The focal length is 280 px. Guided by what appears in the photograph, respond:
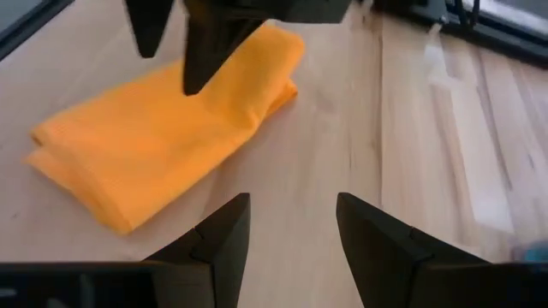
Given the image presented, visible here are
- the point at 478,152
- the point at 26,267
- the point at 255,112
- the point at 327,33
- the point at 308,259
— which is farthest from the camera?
the point at 327,33

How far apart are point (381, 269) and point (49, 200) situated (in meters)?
0.202

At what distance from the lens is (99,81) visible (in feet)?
0.762

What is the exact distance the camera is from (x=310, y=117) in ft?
0.874

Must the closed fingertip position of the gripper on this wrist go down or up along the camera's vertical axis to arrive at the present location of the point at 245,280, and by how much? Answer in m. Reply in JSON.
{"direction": "down", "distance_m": 0.063}

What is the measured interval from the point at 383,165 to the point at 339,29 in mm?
197

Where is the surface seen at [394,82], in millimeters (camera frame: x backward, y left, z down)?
(-325, -145, -86)

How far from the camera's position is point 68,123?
183 millimetres

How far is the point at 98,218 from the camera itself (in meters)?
0.176

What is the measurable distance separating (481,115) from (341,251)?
267 millimetres

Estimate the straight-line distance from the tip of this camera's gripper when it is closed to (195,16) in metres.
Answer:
0.100

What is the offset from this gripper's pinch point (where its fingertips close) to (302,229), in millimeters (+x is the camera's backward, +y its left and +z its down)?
(-99, -13, 37)

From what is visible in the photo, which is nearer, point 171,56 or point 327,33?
point 171,56

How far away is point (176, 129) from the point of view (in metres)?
0.212

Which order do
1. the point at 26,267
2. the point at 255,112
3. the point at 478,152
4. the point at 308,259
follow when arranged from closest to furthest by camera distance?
the point at 26,267
the point at 308,259
the point at 255,112
the point at 478,152

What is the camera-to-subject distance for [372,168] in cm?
25.3

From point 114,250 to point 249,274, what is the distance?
87 millimetres

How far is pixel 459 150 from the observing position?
29.2 cm

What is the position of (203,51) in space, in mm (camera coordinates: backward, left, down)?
(-151, 37, -57)

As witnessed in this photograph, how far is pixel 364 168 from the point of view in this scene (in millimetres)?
250

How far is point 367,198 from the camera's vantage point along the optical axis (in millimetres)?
235

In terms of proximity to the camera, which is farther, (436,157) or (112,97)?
(436,157)

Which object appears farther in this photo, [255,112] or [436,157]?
[436,157]

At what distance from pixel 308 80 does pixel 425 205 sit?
165mm

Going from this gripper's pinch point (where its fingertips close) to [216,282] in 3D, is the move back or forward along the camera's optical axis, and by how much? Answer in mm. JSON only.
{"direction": "back", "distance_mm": 49}

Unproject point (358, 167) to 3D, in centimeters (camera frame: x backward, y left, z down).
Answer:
(-25.0, -7.8, 1.0)

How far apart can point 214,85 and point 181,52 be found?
6.6 cm
